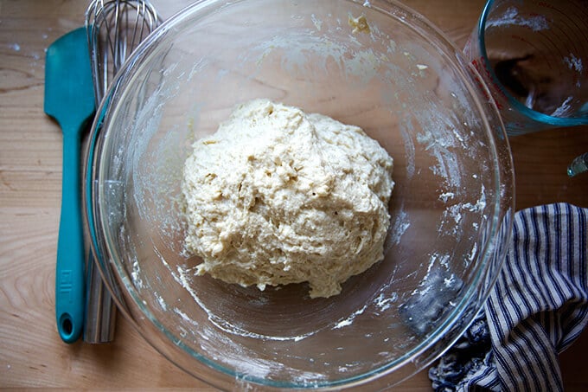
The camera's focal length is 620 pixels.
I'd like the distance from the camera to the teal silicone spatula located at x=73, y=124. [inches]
23 inches.
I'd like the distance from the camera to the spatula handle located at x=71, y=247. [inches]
23 inches.
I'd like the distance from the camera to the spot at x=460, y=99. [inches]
22 inches.
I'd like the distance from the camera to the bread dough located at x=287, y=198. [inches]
21 inches.
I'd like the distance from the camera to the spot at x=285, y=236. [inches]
21 inches.
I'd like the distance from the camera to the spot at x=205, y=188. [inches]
22 inches.
